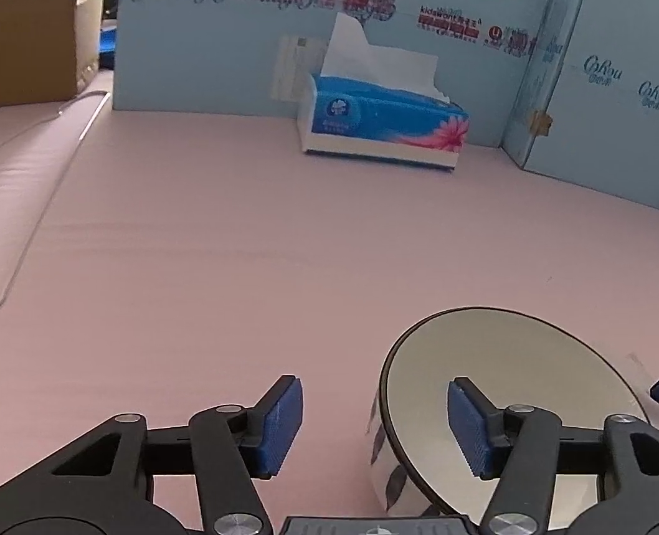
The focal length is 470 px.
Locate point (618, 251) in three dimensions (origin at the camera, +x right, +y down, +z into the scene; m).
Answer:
(0.280, -0.017, 0.393)

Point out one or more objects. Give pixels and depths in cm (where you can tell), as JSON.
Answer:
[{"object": "bowl", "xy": [504, 362], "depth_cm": 17.5}, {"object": "wire hanger", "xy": [12, 212]}, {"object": "blue tissue box", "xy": [383, 119], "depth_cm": 41.4}]

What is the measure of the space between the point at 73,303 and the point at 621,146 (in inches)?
23.35

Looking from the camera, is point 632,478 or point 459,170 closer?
point 632,478

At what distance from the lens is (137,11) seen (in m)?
0.402

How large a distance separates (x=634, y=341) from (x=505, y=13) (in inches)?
15.51

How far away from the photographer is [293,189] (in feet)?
1.208

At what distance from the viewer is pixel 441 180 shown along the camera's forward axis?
0.436 metres

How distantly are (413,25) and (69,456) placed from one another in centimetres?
50.9

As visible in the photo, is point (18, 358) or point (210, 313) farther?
point (210, 313)

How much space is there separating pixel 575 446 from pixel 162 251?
25.1cm

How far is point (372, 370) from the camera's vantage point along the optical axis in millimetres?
226

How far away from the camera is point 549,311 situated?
293 millimetres

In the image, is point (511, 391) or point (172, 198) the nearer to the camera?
point (511, 391)

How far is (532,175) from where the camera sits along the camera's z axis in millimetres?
510

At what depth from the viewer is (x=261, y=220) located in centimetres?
32.2

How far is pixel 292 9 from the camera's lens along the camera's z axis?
43.3 cm

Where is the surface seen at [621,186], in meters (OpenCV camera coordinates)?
(0.382, -0.111, 0.522)
